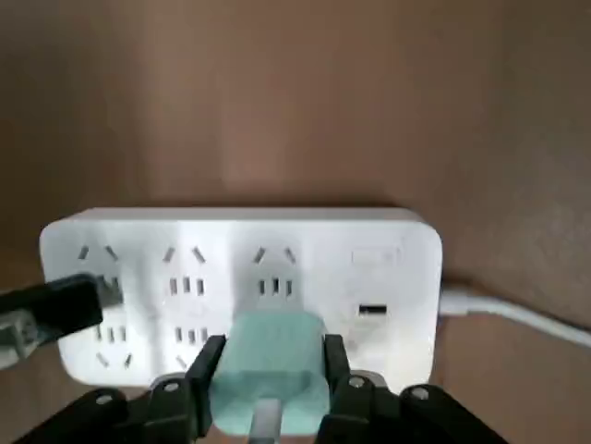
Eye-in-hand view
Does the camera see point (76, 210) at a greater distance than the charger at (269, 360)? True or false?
true
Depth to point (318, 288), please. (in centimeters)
16.0 centimeters
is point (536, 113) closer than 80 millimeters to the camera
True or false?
false
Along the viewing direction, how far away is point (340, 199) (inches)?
7.1 inches
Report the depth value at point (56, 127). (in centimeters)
17.6 centimeters
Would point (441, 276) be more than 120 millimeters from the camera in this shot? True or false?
true
